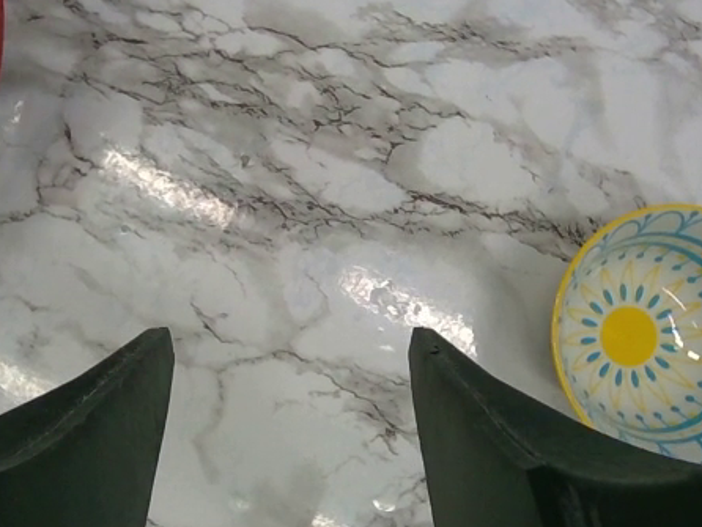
Question: How far back from the lens is point (546,425) in cm?
Answer: 9 cm

Question: camera to point (221,164) distance pls
(in cm)
Answer: 32 cm

Question: Depth of point (460,27) from the viewer in cm?
Answer: 34 cm

Question: How far off is point (683,228) from whoever took this picture in cm?
Answer: 30 cm

Question: Distance of point (520,172) from the lens in cm?
Answer: 34 cm

Question: Camera distance of point (699,370) in cm?
Answer: 32 cm

Question: What is the depth value of point (597,416) in cm?
Answer: 30 cm

Question: how far is it point (460,27) to point (683,228)
(in cm)
Answer: 15 cm

